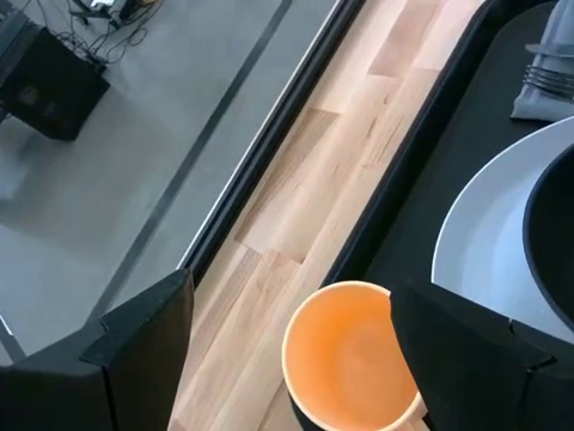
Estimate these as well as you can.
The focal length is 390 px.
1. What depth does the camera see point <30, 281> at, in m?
1.95 m.
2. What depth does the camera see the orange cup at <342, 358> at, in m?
0.30 m.
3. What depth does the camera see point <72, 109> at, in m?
2.26 m.
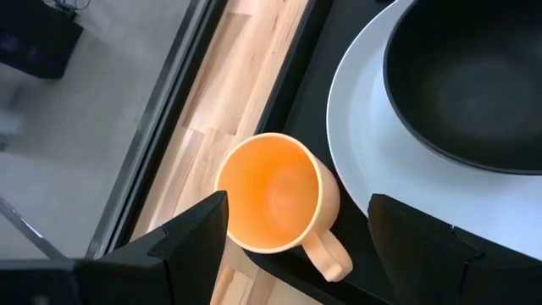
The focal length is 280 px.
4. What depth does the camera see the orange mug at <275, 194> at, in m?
0.27 m.
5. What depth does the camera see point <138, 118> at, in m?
1.66 m.
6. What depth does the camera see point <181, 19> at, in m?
1.71 m.
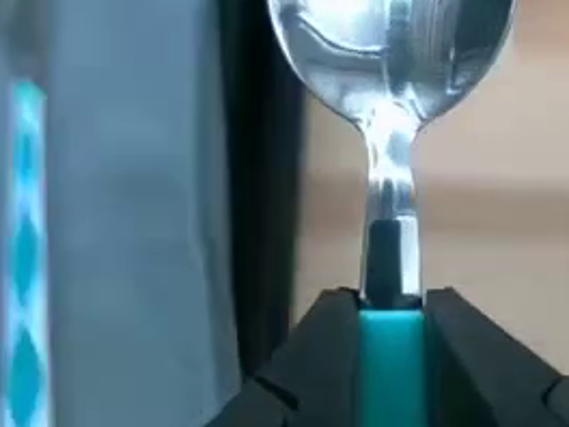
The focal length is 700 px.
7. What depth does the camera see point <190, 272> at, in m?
0.22 m.
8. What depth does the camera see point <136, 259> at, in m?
0.22 m.
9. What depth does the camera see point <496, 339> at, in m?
0.08 m.
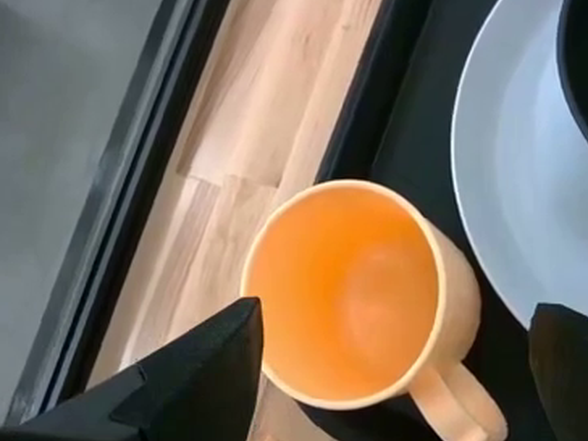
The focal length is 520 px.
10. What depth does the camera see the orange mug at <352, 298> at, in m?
0.27 m.
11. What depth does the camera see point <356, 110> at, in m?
0.29 m.
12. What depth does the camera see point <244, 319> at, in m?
0.09 m.
